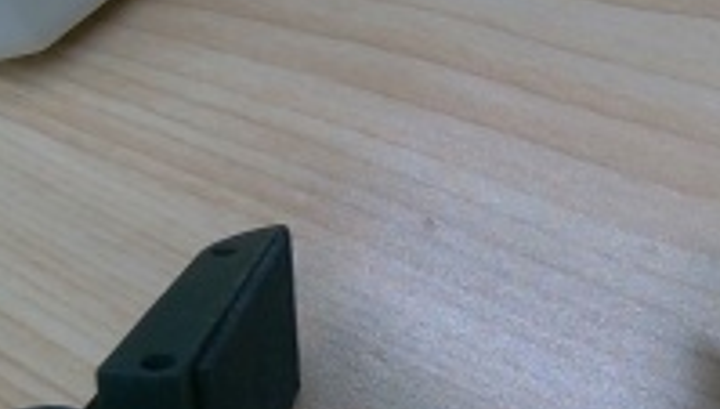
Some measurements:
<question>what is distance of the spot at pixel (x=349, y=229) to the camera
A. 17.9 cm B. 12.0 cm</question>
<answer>B.</answer>
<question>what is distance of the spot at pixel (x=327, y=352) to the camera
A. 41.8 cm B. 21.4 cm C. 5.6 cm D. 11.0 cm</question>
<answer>D.</answer>
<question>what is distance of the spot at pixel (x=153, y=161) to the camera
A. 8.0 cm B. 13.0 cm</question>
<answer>B.</answer>
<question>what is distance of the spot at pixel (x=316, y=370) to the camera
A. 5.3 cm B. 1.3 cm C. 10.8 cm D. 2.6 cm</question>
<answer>C.</answer>
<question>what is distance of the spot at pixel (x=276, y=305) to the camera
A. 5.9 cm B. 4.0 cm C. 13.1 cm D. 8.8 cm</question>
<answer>D.</answer>
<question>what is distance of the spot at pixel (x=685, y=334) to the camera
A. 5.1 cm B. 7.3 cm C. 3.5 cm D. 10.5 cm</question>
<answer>D.</answer>
